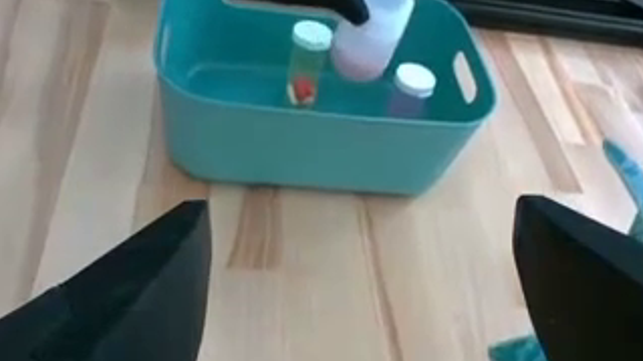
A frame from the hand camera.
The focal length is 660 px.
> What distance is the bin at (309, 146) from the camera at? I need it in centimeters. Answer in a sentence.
From the lens, the bin at (309, 146) is about 37.7 centimeters away.
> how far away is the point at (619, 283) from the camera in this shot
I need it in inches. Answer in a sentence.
The camera sees the point at (619, 283) at a depth of 3.1 inches.
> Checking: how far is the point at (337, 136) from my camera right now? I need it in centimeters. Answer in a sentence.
Looking through the camera, the point at (337, 136) is about 37.0 centimeters away.
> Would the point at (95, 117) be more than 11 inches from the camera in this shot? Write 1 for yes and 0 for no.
1
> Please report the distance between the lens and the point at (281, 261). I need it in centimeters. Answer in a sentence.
The range from the camera to the point at (281, 261) is 38.1 centimeters.
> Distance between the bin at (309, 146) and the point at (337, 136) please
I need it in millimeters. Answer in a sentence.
A straight line from the bin at (309, 146) to the point at (337, 136) would be 18 millimeters long.
